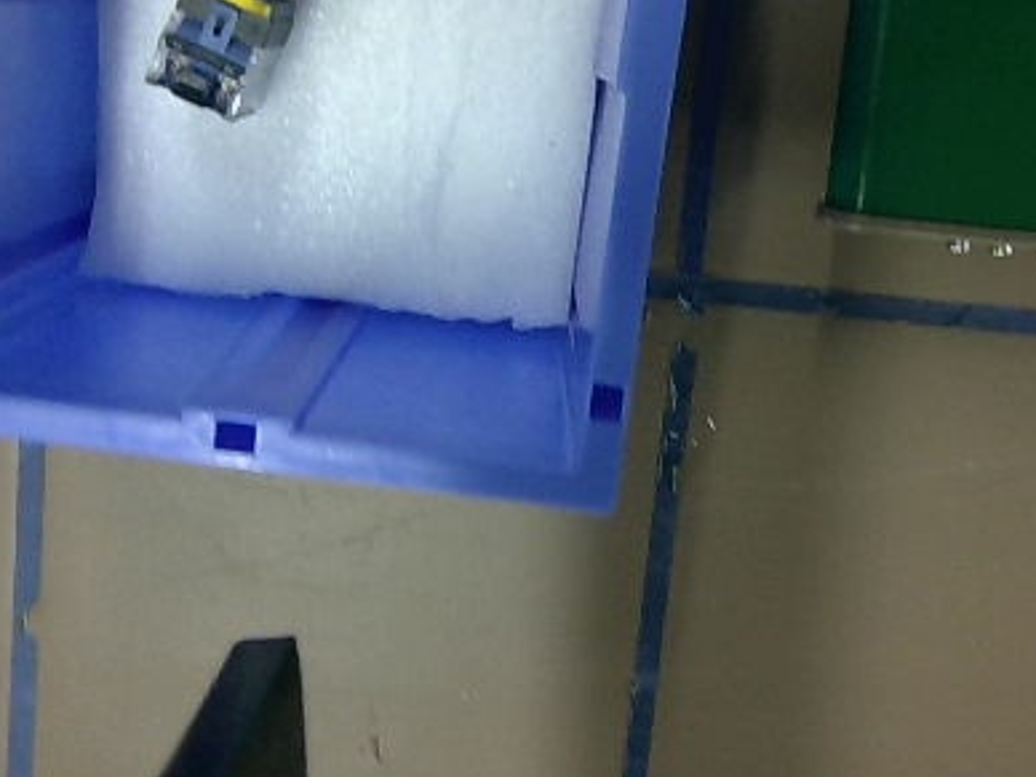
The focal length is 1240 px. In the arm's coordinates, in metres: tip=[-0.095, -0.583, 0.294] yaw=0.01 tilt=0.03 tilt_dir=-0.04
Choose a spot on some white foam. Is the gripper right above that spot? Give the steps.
White foam: pixel (401, 174)
Where the gripper would land: (604, 367)
Gap right in the picture: about -0.063 m
Gap up in the picture: about 0.044 m
Picture right, in the arm's axes = (cos(yaw), sin(yaw)) = (cos(0.01), sin(0.01)) = (1.000, 0.010)
Picture up, in the arm's axes = (-sin(yaw), cos(yaw)) = (-0.010, 1.000)
Move = gap right * picture right + gap up * picture up = -0.063 * (1.000, 0.010) + 0.044 * (-0.010, 1.000) = (-0.063, 0.043) m
Target = tip + move = (-0.095, -0.583) + (-0.063, 0.043) = (-0.158, -0.540) m
Length of the move = sqrt((-0.063)^2 + 0.043^2) = 0.076 m
Lined up (within 0.02 m)? 0.076 >= 0.02, so no
